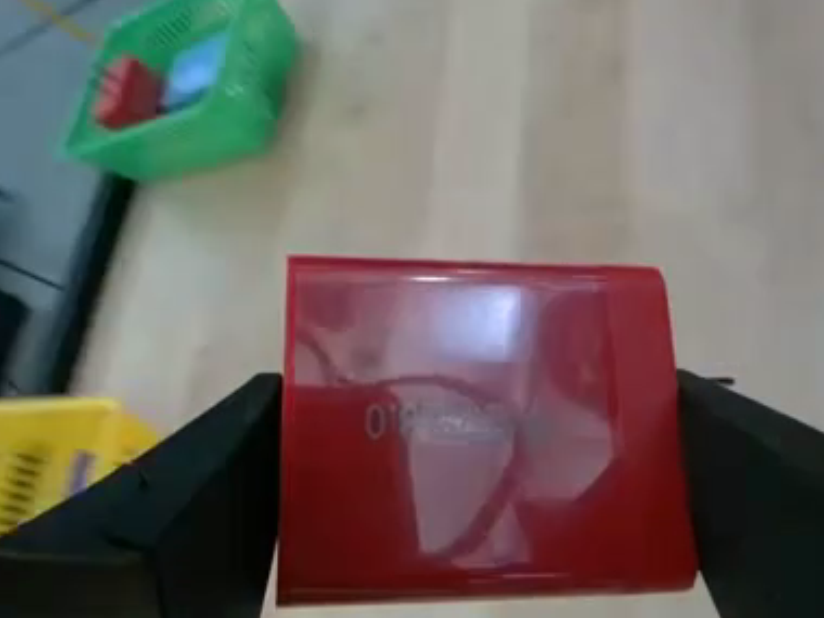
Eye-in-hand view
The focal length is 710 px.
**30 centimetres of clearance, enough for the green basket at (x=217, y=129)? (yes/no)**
yes

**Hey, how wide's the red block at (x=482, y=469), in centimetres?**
~5.3 centimetres

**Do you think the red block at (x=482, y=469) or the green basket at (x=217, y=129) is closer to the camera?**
the red block

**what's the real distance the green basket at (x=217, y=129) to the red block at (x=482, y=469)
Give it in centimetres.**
~34.5 centimetres

